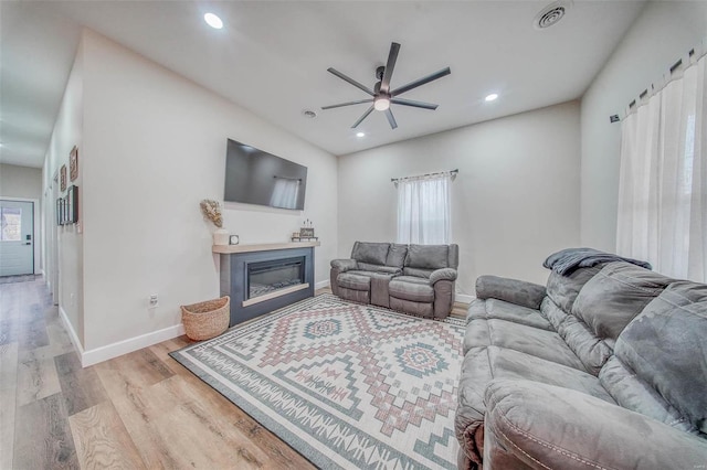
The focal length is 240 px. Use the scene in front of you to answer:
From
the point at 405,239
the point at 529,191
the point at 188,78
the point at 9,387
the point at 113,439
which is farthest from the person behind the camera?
the point at 405,239

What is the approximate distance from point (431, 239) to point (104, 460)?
3.86 meters

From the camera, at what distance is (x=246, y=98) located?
296cm

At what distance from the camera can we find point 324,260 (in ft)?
15.5

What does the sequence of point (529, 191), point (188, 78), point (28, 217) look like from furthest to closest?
point (28, 217), point (529, 191), point (188, 78)

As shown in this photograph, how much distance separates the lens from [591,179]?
263 cm

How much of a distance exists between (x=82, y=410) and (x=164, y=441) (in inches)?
28.3

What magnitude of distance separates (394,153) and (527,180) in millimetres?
2088

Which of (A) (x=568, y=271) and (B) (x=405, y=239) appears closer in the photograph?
(A) (x=568, y=271)

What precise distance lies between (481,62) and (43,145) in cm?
729

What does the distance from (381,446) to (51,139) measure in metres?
6.44

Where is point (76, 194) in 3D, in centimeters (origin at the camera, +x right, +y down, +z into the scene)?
(-247, -36, 210)

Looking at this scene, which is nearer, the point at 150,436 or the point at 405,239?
the point at 150,436

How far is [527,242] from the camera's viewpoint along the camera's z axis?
3242mm

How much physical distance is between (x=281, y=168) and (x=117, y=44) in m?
1.97

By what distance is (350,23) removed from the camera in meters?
1.89

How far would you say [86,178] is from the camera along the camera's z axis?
6.46 ft

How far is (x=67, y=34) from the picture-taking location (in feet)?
6.65

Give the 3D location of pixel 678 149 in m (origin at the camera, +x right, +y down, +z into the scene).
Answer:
(1.93, -0.51, 1.39)

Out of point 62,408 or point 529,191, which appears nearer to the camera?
point 62,408

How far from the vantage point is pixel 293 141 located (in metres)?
3.99

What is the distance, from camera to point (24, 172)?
18.4 ft

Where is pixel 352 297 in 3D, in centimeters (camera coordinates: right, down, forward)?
(-1, 93, 351)
